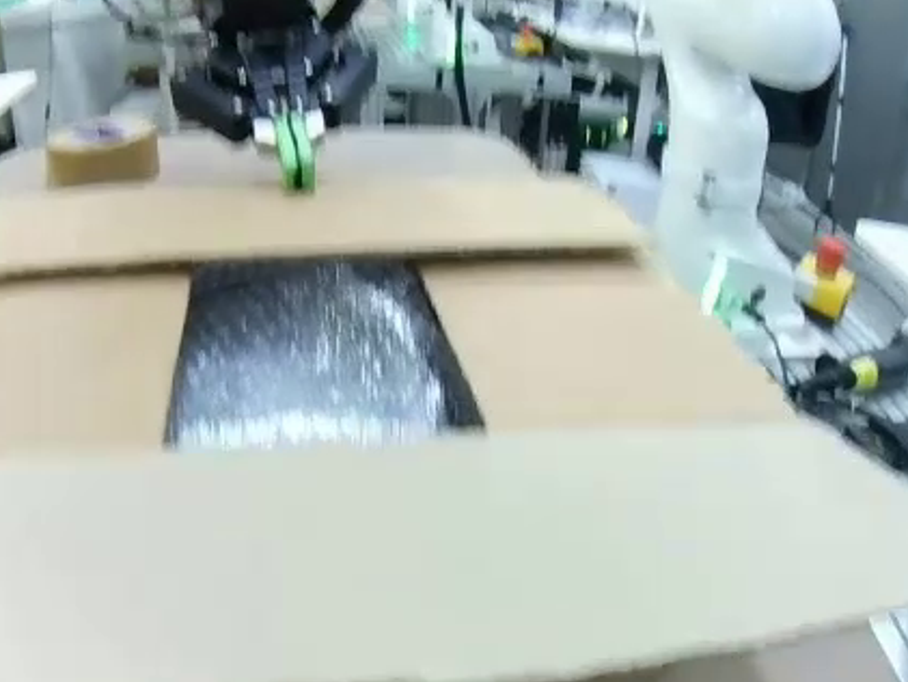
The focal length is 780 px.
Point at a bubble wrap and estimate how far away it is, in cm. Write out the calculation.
Location: (320, 352)
Edge pixels: (179, 356), (451, 348)
Size in the image = sqrt((451 - 179)^2 + (356 - 348)^2) = 272 px
Physical size: about 10.5 cm
Distance from the camera = focal length * physical size / size in the image = 780 * 10.5 / 272 = 30.1 cm
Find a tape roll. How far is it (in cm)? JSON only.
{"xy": [104, 149], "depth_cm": 67.6}
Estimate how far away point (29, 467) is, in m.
0.22
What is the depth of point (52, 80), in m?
3.20
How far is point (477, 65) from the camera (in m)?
1.93
